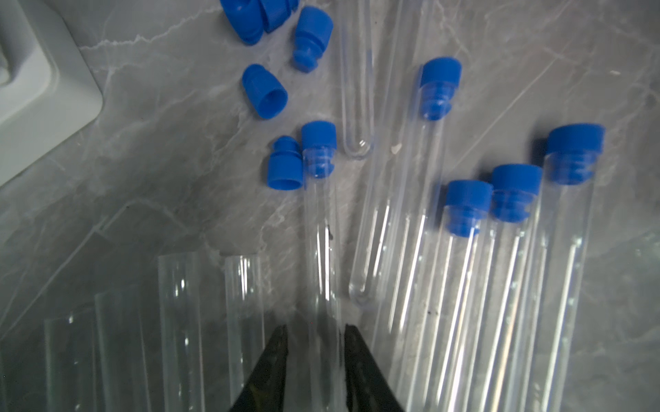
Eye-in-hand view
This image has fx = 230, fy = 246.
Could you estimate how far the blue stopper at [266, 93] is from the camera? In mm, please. 99mm from the camera.
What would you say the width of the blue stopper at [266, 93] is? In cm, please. 1.5cm wide.
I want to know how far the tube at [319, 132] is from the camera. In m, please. It's about 0.098m away.
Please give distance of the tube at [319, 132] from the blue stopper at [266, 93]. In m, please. They're about 0.028m apart.
